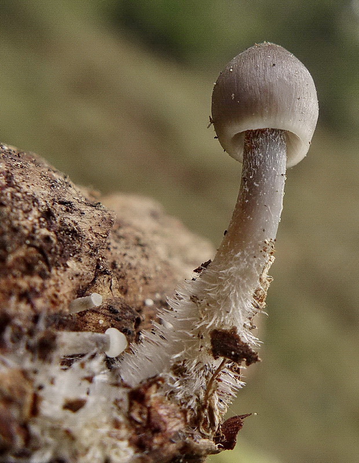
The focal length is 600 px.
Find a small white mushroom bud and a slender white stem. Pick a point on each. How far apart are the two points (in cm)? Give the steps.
Small white mushroom bud: at (91, 342), depth: about 4.8 cm
Slender white stem: at (220, 284), depth: about 5.3 cm
Difference across the image: about 1.1 cm
Depth difference = 5.3 - 4.8 = 0.5 cm
Total distance = sqrt(difference across the image^2 + depth difference^2) = sqrt(1.1^2 + 0.5^2) = 1.2 cm
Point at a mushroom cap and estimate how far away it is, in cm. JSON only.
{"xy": [265, 100], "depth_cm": 4.9}
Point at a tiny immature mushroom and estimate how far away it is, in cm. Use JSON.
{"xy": [246, 248], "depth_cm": 5.2}
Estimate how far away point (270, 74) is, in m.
0.05
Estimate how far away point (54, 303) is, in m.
0.05
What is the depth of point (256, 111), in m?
0.05
